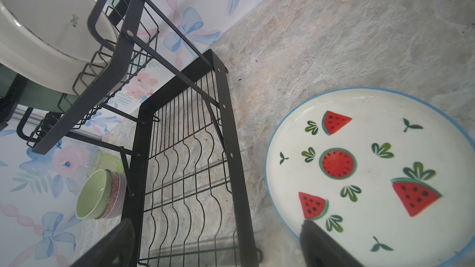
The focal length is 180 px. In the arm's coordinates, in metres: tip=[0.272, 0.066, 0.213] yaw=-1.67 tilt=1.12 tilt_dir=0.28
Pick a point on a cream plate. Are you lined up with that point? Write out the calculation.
Cream plate: at (35, 8)
Spot straight below the gripper: (304, 232)
Offset right in the image ≈ -0.161 m
Offset up in the image ≈ 0.209 m
Image right, in the arm's axes = (cos(yaw), sin(yaw)) = (cos(-1.67), sin(-1.67)) = (-0.099, -0.995)
Image up, in the arm's axes = (-sin(yaw), cos(yaw)) = (0.995, -0.099)
Move = offset right * image right + offset up * image up = -0.161 * (-0.099, -0.995) + 0.209 * (0.995, -0.099) = (0.224, 0.140) m
Goal = tip + move = (0.272, 0.066) + (0.224, 0.140) = (0.496, 0.206) m
Length of the move = sqrt(0.224^2 + 0.140^2) = 0.264 m
Lined up (within 0.02 m)? 0.264 >= 0.02, so no
